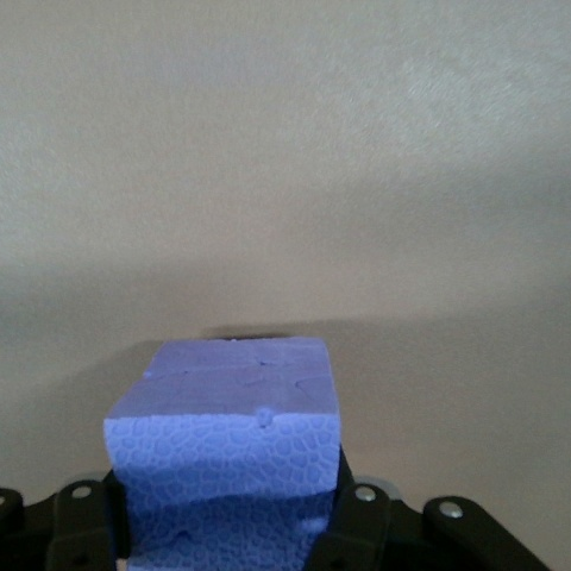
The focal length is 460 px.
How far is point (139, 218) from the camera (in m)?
0.181
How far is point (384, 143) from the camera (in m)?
0.181
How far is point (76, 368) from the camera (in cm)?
19.1
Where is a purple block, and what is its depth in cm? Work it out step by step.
Position in the image: (224, 437)
Edges: (110, 457), (338, 452)
Apparent size = √((338 - 110)² + (457 - 452)²) = 228 px
True size ≈ 5.8 cm
Depth = focal length · true size / apparent size = 460 · 5.8 / 228 = 11.7 cm
